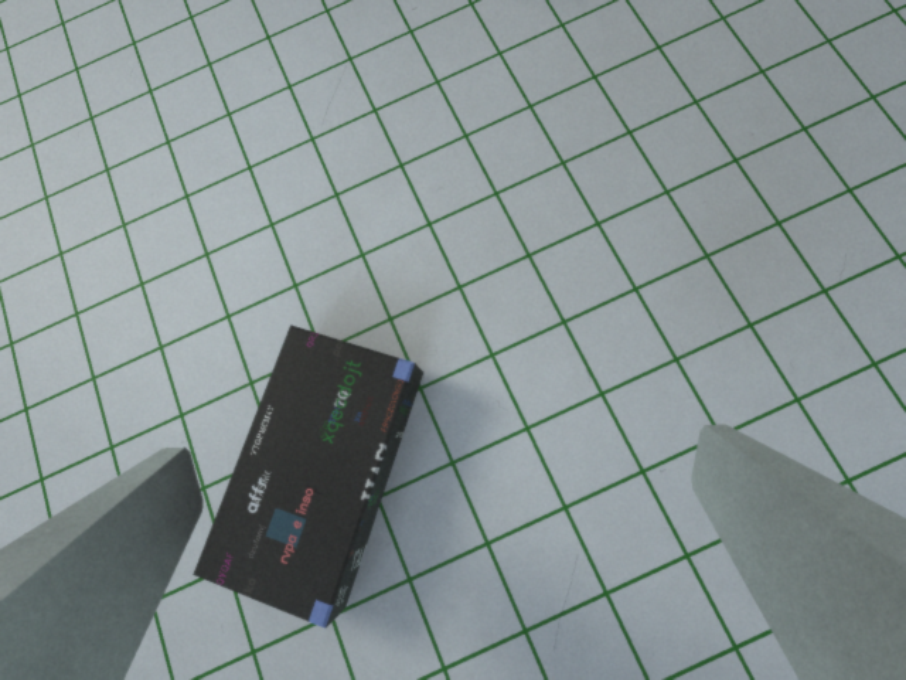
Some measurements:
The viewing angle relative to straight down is 14 deg.
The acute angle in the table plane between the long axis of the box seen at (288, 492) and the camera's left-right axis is 72 deg.
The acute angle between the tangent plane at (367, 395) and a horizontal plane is 0 deg.
